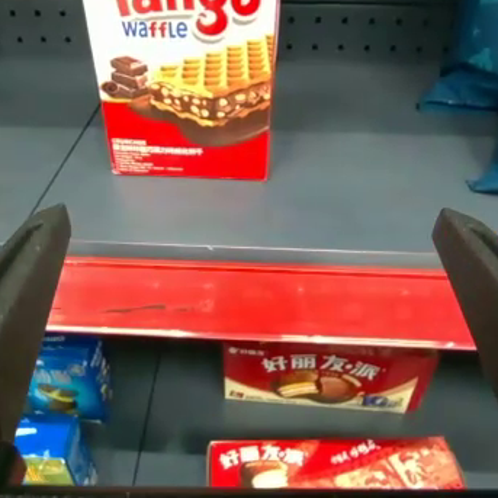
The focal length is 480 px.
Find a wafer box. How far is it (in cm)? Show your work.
Position in the image: (183, 28)
Endpoints: (98, 77), (273, 77)
Span in pixels = 273 - 98 = 175 px
Actual span ≈ 10.3 cm
Distance from the camera = focal length · actual span / span in pixels = 480 · 10.3 / 175 = 28.3 cm
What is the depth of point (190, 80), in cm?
27.7
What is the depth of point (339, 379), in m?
0.611
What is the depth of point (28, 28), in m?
0.486
